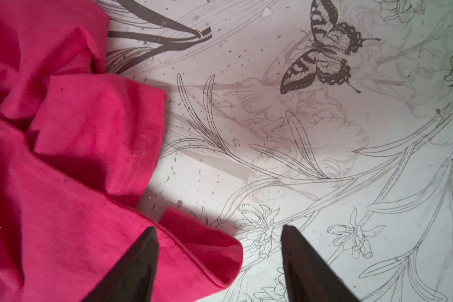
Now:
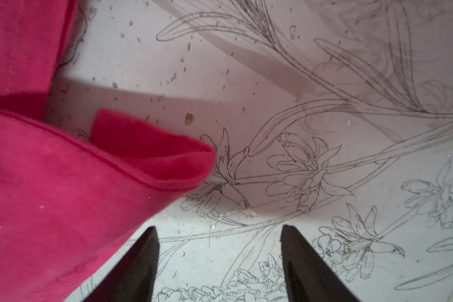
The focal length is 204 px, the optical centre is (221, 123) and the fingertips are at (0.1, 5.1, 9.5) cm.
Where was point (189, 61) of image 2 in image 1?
[176, 168]
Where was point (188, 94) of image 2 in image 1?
[177, 188]
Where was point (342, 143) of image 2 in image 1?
[280, 206]
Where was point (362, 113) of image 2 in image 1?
[288, 185]
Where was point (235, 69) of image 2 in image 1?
[204, 168]
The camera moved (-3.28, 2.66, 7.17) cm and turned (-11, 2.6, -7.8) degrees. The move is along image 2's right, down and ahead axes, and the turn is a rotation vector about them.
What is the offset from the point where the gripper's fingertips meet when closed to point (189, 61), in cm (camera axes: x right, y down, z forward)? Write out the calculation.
In image 1: (176, 168)
Lens distortion: small, but non-square pixels can throw off triangulation
Depth ≈ 10.7 cm
Right of the camera ≈ -1.7 cm
Down from the camera ≈ -3.0 cm
Offset = (right, down, depth) - fingertips = (-1.7, -3.0, 10.7) - (0.1, 5.1, 9.5) = (-1.8, -8.1, 1.2) cm
Would the fingertips close on that exact spot? no
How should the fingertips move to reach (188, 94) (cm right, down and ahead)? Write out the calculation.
In image 1: (177, 188)
Lens distortion: small, but non-square pixels can throw off triangulation
Depth ≈ 11.0 cm
Right of the camera ≈ -1.8 cm
Down from the camera ≈ -1.4 cm
Offset = (right, down, depth) - fingertips = (-1.8, -1.4, 11.0) - (0.1, 5.1, 9.5) = (-1.9, -6.5, 1.5) cm
Would the fingertips close on that exact spot? no
